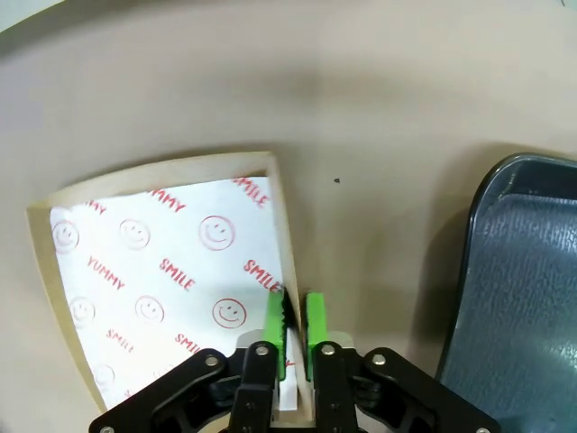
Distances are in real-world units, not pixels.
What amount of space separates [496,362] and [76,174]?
26.4 cm

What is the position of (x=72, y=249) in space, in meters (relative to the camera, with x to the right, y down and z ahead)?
(-0.124, 0.014, 0.158)

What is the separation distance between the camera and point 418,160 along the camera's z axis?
139 mm

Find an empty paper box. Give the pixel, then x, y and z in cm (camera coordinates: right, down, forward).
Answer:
[163,280], at (-6.4, 2.9, 15.7)

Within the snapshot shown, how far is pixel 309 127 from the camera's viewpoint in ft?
0.462

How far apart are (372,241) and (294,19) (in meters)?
0.110

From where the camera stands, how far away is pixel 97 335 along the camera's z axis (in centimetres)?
17.0

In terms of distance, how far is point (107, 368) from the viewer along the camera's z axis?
174 mm

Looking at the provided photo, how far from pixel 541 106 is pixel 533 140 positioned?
0.065ft

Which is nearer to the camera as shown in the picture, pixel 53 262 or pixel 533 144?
pixel 533 144

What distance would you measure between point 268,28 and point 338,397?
14.9 cm

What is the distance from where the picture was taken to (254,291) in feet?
0.508

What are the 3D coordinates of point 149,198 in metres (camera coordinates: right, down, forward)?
(-0.066, -0.013, 0.145)

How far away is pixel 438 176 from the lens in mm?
140

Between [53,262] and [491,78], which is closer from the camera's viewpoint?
[491,78]

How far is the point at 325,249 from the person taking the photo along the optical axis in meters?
0.151

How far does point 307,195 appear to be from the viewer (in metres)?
0.147
